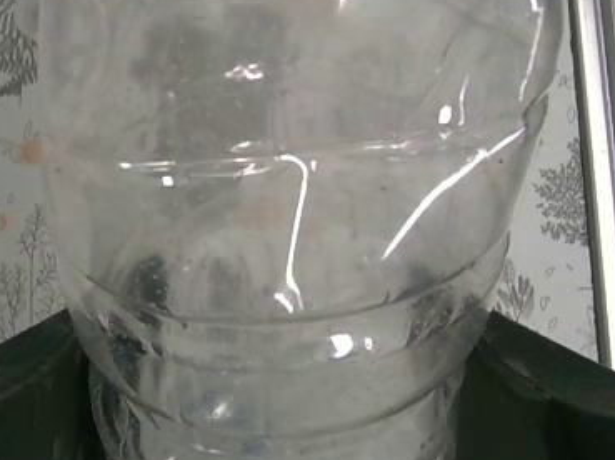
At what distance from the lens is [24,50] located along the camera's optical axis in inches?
14.06

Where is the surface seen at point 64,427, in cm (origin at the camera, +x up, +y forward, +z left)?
(-2.8, 9.1, 3.4)

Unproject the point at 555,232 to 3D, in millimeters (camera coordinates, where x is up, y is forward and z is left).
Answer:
(-1, 330, -123)

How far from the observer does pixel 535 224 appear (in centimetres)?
33.1

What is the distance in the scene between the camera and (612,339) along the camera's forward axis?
324 mm

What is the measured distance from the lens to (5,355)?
0.092 meters

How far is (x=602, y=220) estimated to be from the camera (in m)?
0.329

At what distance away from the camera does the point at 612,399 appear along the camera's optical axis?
0.247 feet

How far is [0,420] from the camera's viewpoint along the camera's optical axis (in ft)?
0.236

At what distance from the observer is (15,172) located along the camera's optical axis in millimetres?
351

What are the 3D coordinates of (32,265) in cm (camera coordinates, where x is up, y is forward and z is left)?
(-1.9, 34.5, 14.8)

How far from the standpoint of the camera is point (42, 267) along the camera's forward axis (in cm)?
34.5
